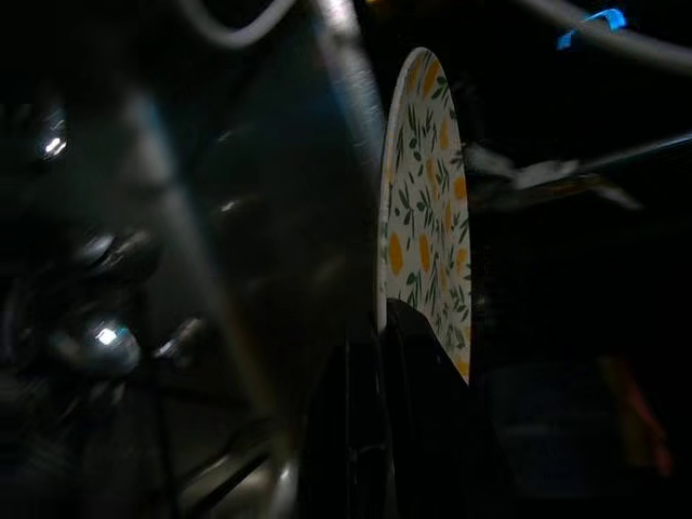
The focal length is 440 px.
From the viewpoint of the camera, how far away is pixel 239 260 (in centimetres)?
41.5

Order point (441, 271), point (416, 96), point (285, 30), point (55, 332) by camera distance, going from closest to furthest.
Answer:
point (416, 96)
point (441, 271)
point (55, 332)
point (285, 30)

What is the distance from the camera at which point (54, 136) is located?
0.998ft

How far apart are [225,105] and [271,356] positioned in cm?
23.7

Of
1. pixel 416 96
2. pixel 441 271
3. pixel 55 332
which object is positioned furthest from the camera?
pixel 55 332

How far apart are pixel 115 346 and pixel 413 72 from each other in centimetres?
26.5

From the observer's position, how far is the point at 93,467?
272mm

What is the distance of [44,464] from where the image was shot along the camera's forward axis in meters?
0.247

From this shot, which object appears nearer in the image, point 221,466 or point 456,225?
point 456,225

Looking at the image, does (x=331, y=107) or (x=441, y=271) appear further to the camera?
(x=331, y=107)

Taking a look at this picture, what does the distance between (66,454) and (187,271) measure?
0.167 metres

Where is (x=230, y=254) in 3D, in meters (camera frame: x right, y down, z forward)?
(-0.114, 0.003, 0.415)

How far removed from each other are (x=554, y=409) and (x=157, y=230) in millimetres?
408

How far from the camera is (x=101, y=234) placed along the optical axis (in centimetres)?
31.7

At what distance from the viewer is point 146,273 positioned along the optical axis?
343 mm

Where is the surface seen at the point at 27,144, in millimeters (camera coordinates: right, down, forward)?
(-217, -72, 289)

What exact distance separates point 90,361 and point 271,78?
0.250m

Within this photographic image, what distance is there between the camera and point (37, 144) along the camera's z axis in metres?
0.294

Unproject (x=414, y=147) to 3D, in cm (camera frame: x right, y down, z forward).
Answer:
(2.6, -4.2, 17.3)

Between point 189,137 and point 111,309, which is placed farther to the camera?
point 189,137

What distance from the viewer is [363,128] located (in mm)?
342

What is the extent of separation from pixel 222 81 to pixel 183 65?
0.112ft

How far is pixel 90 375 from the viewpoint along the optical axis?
10.92 inches
